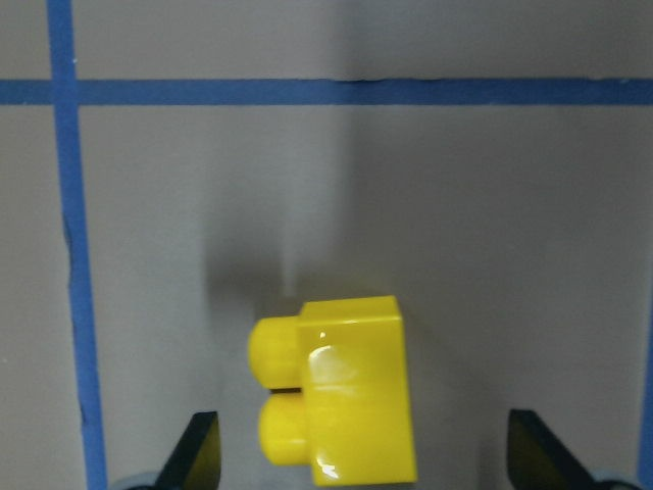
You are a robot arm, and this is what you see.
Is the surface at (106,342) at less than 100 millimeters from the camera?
no
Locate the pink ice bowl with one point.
not in the image
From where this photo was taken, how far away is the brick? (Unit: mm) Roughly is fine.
163
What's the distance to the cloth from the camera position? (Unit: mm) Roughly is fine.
can't see any cloth
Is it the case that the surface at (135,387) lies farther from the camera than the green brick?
not visible
